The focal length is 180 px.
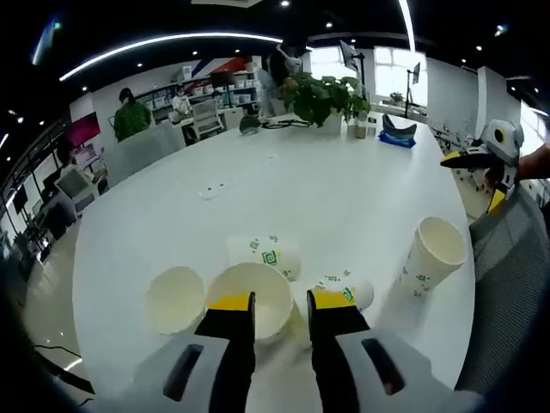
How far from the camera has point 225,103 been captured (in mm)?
3443

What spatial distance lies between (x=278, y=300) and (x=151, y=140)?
1005 millimetres

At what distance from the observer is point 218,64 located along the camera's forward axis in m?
4.396

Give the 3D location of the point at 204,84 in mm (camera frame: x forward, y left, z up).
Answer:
(4202, 2233, 3615)

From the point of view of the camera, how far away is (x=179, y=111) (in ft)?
9.591

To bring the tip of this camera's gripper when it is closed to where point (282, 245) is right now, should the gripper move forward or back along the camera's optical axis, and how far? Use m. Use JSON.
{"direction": "forward", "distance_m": 0.086}

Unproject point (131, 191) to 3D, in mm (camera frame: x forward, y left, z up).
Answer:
(541, 584, 58)

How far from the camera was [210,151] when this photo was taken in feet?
2.470

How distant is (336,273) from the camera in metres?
0.230

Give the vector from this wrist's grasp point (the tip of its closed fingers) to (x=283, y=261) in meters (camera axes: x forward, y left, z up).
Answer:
(0.077, -0.007, -0.013)

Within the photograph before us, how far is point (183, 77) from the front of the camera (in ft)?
11.505

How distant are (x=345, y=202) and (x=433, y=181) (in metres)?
0.334

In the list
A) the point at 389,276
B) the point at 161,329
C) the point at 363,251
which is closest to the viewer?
the point at 161,329

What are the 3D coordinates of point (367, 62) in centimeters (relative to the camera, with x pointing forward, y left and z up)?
(373.2, -268.8, 436.9)

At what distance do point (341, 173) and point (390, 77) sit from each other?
5678 millimetres

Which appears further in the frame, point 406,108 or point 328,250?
point 406,108

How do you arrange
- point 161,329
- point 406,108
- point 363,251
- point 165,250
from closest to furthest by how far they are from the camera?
point 161,329, point 363,251, point 165,250, point 406,108

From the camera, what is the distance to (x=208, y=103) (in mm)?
2384

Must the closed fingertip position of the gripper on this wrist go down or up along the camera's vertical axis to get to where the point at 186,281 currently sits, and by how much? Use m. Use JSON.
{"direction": "down", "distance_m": 0.019}

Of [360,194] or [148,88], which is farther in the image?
[148,88]

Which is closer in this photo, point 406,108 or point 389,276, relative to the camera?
point 389,276

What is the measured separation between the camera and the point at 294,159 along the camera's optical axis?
21.85 inches

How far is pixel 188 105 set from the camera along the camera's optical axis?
316.7 cm

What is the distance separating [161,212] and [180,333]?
37.3cm

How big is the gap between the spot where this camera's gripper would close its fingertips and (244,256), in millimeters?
78

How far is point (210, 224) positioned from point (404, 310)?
0.357m

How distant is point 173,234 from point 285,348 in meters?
0.297
